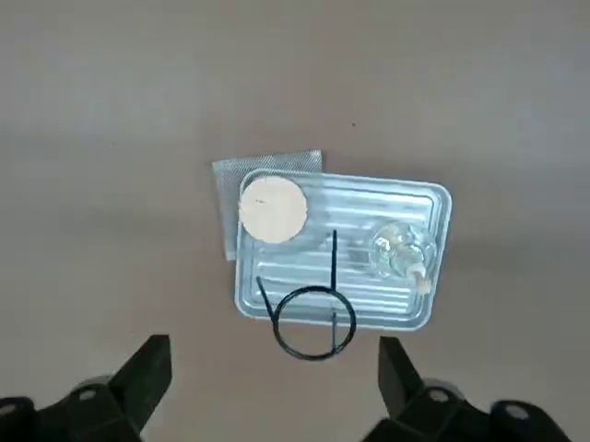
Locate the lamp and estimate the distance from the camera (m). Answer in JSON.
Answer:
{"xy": [398, 253], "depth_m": 0.457}

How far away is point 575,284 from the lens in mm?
468

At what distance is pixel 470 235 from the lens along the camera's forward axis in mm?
454

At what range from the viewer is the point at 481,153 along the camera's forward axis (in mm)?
428

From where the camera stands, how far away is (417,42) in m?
0.398

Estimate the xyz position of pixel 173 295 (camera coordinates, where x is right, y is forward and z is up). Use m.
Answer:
(-0.166, 0.482, -0.094)

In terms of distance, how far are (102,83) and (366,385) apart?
0.524 m

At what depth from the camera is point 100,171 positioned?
1.448ft

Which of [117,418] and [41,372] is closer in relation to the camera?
[117,418]

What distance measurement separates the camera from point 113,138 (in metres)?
0.431

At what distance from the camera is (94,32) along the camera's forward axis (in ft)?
1.314

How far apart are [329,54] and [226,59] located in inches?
4.62

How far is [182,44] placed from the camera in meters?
0.402

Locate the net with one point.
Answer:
[229, 195]

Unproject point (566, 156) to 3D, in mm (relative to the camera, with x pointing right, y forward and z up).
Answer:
(325, 427, 84)

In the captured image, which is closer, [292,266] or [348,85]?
[348,85]

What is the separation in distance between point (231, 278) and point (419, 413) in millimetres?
405

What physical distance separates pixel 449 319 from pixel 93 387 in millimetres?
474
